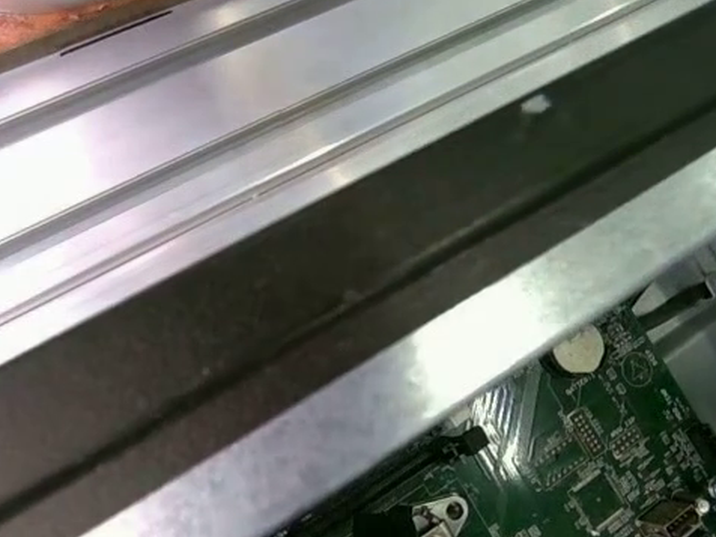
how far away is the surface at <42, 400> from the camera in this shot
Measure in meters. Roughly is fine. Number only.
0.04
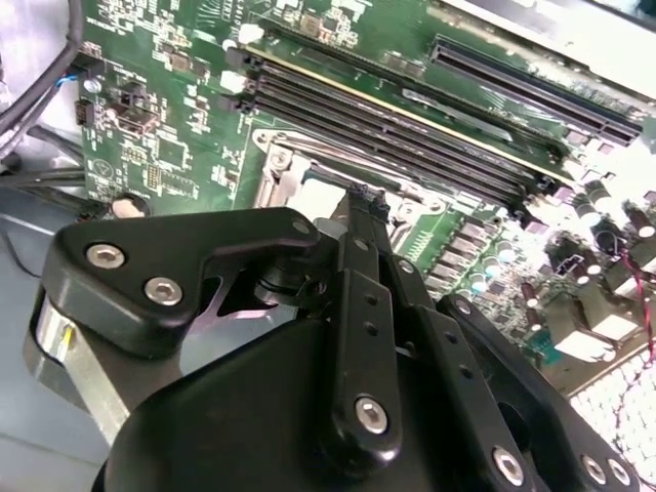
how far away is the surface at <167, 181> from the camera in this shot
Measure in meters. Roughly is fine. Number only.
0.23
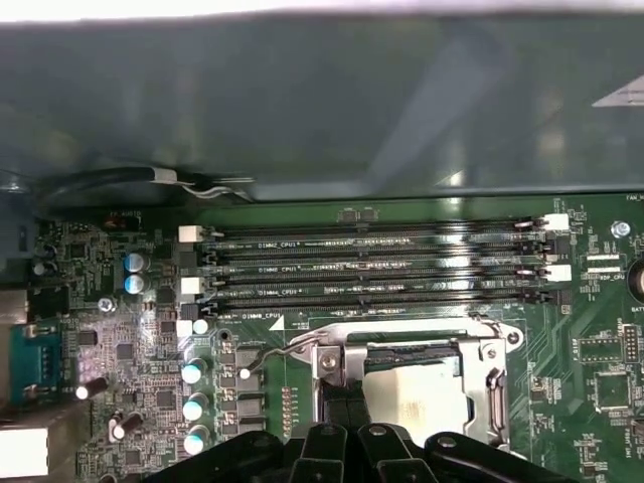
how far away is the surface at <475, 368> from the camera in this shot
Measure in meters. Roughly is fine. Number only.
0.17
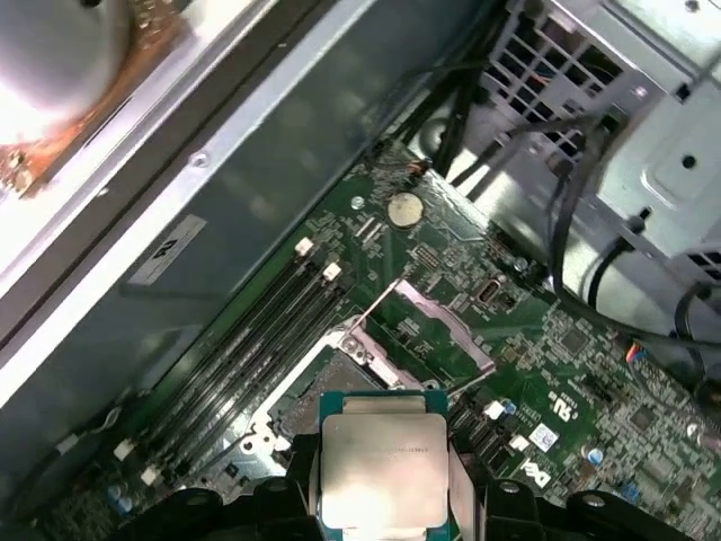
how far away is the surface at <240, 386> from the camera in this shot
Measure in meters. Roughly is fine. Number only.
0.26
